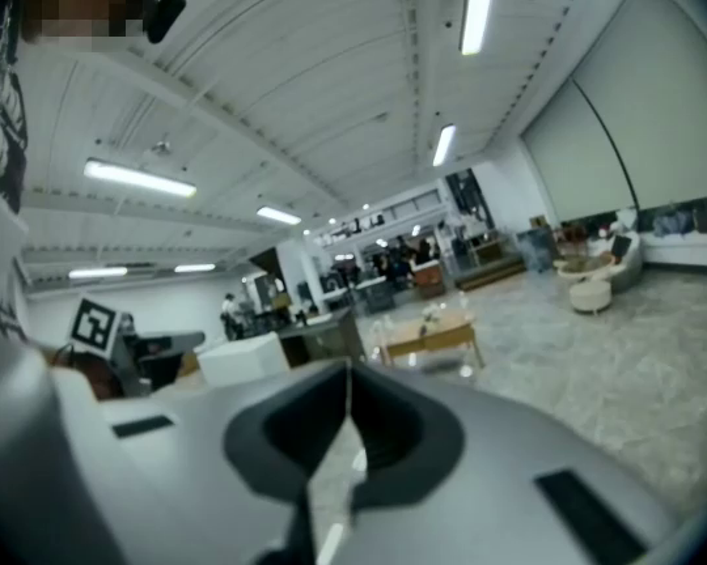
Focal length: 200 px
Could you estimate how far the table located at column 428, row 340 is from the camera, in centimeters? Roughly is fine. 154 centimeters
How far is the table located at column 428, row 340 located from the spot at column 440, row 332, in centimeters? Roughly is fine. 11 centimeters
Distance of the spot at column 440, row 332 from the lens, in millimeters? 1513 millimeters
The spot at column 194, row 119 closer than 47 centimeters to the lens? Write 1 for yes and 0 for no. 0
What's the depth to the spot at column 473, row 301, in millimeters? 3130 millimeters
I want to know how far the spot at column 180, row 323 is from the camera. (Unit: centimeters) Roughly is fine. 439 centimeters
